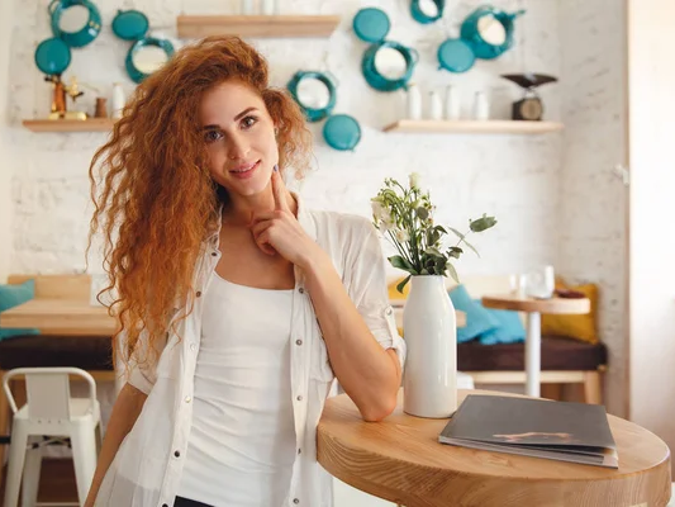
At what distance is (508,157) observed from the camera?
164 inches

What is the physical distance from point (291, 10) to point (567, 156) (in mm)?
1855

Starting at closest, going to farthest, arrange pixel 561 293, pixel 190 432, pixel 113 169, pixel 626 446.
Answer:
pixel 626 446, pixel 190 432, pixel 113 169, pixel 561 293

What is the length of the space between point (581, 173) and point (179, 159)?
3.13m

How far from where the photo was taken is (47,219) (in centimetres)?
395

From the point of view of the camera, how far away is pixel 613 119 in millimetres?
3568

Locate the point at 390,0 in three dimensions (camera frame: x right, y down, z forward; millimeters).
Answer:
(318, -1514, 4109)

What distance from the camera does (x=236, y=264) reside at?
1.31 meters

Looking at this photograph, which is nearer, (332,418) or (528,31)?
(332,418)

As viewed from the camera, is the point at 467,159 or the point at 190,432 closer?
the point at 190,432

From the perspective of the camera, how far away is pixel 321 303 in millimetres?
1176

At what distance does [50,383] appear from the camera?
7.98 ft

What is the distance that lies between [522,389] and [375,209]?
10.0ft

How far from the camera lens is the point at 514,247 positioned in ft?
13.8

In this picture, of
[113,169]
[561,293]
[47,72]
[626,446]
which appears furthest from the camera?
[47,72]

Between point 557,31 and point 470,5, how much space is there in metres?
0.55

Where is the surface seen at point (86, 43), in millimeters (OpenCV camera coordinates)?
(-1430, -1195, 3892)

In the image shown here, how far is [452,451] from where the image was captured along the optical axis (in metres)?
0.99

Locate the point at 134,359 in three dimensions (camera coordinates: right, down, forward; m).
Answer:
(-0.39, 0.20, 1.31)

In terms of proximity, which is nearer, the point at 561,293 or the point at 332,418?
the point at 332,418

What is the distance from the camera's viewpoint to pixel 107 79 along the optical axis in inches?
156

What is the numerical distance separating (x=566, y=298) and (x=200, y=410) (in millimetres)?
2352

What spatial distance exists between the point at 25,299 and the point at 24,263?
1.09 feet
